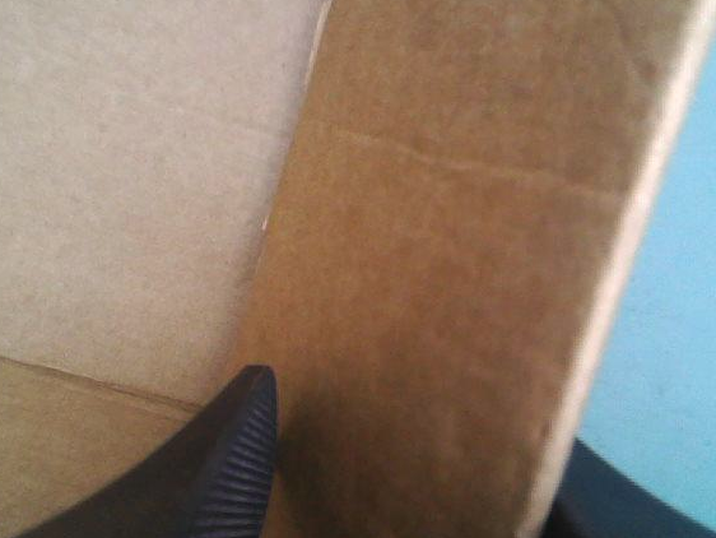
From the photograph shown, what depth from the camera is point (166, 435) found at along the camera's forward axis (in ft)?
0.585

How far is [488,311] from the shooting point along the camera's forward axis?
3.33 inches

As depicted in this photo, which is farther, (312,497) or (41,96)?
(41,96)

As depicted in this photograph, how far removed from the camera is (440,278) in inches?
3.71

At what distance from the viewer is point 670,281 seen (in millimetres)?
173

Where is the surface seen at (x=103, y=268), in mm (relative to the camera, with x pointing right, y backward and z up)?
(-70, -176, 0)

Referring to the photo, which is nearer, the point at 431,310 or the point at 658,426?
the point at 431,310

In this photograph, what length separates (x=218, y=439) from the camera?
0.091 m

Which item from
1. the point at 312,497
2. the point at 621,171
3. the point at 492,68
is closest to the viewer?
the point at 621,171

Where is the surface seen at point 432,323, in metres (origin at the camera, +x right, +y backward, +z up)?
(0.011, -0.094, -0.008)

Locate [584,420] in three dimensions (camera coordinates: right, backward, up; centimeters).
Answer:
(6.4, -18.0, -4.3)

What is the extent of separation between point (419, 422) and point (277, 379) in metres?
0.054

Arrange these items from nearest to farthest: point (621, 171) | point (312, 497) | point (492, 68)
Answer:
1. point (621, 171)
2. point (492, 68)
3. point (312, 497)

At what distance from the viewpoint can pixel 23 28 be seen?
166 millimetres

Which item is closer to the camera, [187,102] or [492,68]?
[492,68]

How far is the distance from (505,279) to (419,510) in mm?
35

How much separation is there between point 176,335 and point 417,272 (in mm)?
102

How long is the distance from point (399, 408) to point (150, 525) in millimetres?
40

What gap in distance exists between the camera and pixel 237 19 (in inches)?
6.49

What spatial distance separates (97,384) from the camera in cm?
18.1

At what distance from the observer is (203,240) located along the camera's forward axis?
0.175 m

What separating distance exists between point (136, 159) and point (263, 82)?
0.132 ft
